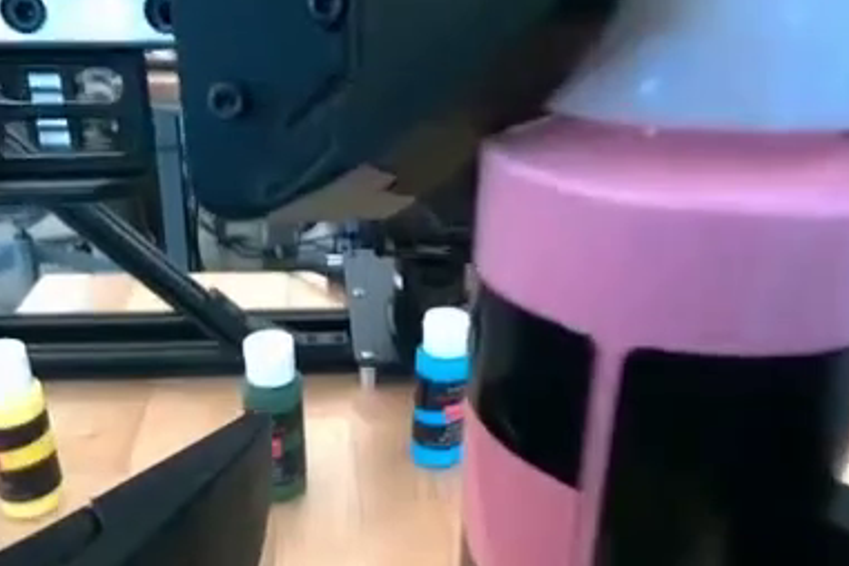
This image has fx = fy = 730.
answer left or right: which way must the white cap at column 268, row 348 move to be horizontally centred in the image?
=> right
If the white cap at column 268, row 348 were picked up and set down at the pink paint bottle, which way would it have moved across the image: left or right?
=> right
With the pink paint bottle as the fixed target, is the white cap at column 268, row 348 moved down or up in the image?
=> up
